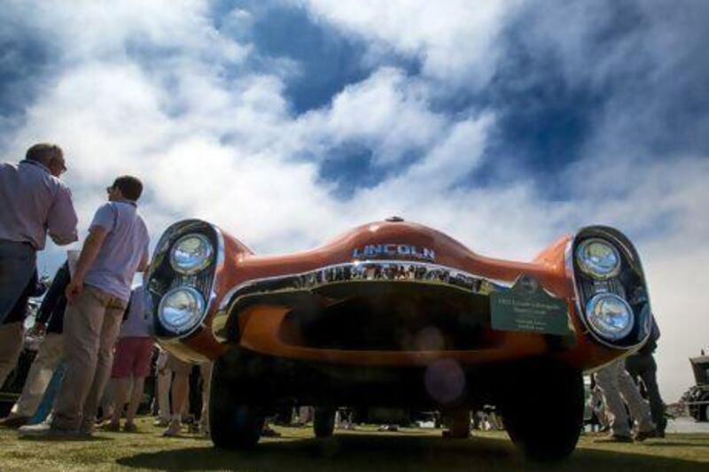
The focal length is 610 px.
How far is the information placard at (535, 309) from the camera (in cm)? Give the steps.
Endpoints: (489, 305), (567, 305)
True size ≈ 32.2 cm
Size in pixels = 567 - 489 = 78 px
Distance from the camera = focal length * true size / size in pixels = 610 * 32.2 / 78 = 251.8 cm
